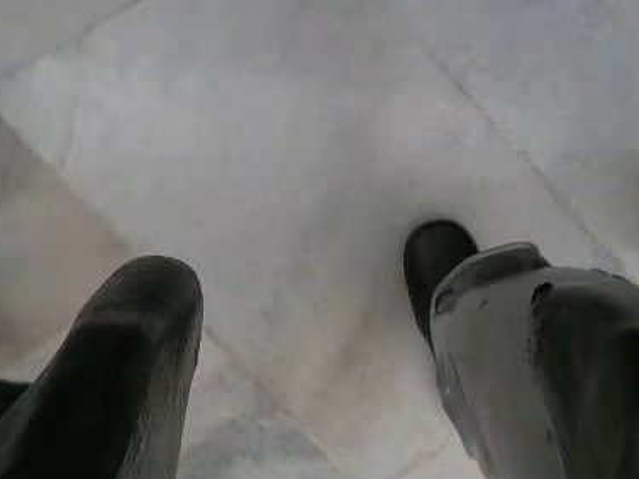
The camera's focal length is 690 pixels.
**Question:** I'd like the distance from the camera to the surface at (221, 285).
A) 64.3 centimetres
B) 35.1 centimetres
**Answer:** A) 64.3 centimetres

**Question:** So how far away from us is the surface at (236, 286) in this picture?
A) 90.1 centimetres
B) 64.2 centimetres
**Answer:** B) 64.2 centimetres

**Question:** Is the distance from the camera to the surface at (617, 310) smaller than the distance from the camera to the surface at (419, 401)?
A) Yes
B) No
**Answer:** A) Yes

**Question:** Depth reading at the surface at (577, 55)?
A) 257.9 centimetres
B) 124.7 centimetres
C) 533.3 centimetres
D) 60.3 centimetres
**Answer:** D) 60.3 centimetres

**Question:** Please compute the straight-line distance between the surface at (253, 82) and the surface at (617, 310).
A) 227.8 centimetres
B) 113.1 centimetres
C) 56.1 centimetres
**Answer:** C) 56.1 centimetres

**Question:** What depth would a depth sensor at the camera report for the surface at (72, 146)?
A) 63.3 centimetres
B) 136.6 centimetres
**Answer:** A) 63.3 centimetres

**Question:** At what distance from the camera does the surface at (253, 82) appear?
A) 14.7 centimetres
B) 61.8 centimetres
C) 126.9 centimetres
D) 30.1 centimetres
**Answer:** B) 61.8 centimetres

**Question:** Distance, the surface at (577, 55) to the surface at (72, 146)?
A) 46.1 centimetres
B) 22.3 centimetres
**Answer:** A) 46.1 centimetres

